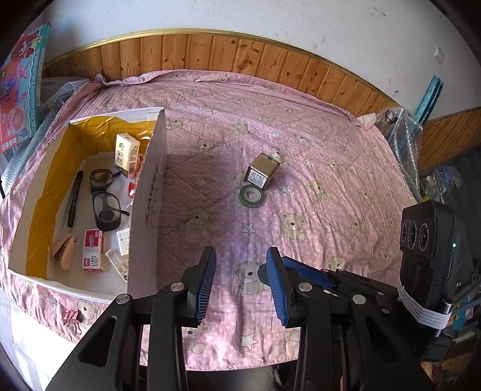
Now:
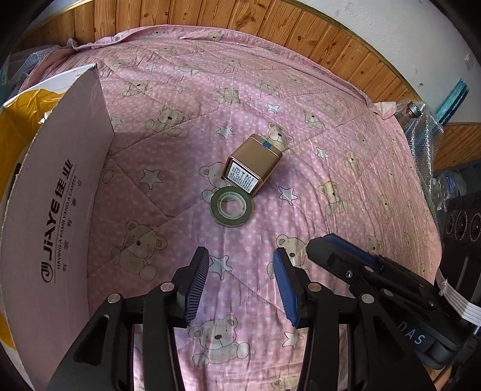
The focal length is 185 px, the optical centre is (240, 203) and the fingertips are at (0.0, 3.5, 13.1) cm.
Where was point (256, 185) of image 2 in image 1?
[265, 182]
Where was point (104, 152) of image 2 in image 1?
[165, 166]
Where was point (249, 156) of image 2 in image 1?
[260, 165]
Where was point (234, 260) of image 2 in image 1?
[256, 225]
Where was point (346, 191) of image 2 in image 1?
[328, 186]
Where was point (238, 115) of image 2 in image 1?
[249, 142]
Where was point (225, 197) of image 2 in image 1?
[247, 191]
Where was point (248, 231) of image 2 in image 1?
[263, 209]
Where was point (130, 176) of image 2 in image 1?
[185, 181]
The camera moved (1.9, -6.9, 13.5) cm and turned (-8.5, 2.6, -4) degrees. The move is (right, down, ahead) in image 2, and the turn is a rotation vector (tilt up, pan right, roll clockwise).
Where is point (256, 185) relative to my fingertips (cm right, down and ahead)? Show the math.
In image 1: (265, 182)
Lens distortion: small
Without the rotation = (265, 182) rotated by (8.5, -2.6, 4) degrees = (259, 155)
Disparity in y = 155 - 185 = -30 px
Pixels from centre = 155 - 203 = -48 px
Depth = (focal length · move down - pixels from centre · move ahead) / disparity = (185 · (-6.9) - (-48) · 13.5) / (-30) = (-1276.5 - (-648)) / (-30) = -628.5 / (-30) = 20.9 cm
Right of the camera = (x - centre x) · depth / focal length = (256 - 240) · 20.9 / 185 = 1.8 cm
Down from the camera = (y - centre y) · depth / focal length = (185 - 203) · 20.9 / 185 = -2.0 cm
Offset = (right, down, depth) - fingertips = (1.8, -2.0, 20.9) - (0.0, 3.5, 13.1) = (1.8, -5.5, 7.8) cm
Between the fingers? no
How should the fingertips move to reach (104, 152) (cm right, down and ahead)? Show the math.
In image 1: (165, 166)
Lens distortion: too large to triangulate
Depth by eye ≈ 18.7 cm
Right of the camera ≈ -17.7 cm
Down from the camera ≈ -6.8 cm
Offset = (right, down, depth) - fingertips = (-17.7, -6.8, 18.7) - (0.0, 3.5, 13.1) = (-17.7, -10.3, 5.6) cm
Between the fingers? no
